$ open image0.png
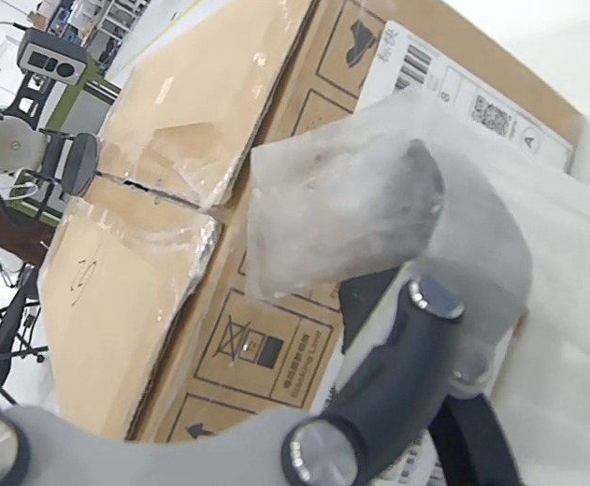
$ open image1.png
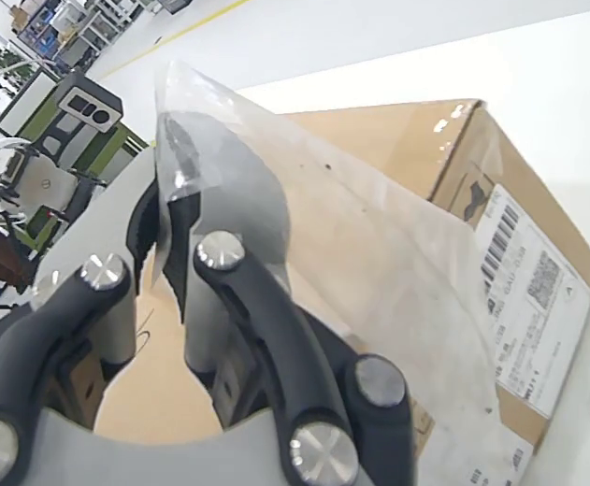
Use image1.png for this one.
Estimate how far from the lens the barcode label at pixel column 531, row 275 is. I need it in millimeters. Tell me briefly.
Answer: About 255 millimeters.
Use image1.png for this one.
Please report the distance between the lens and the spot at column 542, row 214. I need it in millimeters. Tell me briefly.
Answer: 254 millimeters, roughly.
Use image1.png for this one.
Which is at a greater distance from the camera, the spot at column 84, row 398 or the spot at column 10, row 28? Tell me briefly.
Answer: The spot at column 10, row 28 is further away.
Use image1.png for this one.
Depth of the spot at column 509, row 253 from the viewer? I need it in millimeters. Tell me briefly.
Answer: Somewhere near 240 millimeters.
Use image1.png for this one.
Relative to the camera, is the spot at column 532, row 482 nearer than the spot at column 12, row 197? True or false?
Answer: true
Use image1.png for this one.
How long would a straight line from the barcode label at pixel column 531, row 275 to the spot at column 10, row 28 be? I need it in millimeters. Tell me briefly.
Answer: About 5519 millimeters.
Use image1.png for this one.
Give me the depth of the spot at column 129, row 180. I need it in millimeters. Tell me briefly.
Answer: Estimated at 102 millimeters.
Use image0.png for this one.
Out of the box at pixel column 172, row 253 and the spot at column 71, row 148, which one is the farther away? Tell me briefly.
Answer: I think the spot at column 71, row 148.
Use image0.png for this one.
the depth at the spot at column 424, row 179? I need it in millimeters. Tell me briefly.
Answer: 95 millimeters from the camera.
